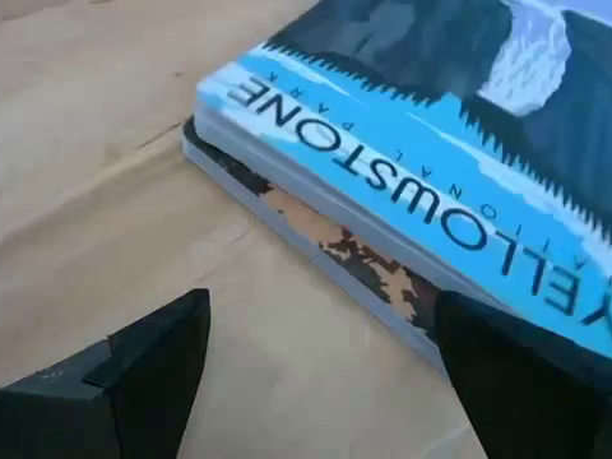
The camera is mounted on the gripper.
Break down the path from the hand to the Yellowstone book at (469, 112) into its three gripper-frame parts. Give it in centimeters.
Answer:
6.3 cm to the right, 4.6 cm up, 6.1 cm forward.
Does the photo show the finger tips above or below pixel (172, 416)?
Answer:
Above.
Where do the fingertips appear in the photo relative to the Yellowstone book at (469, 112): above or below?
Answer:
Below.
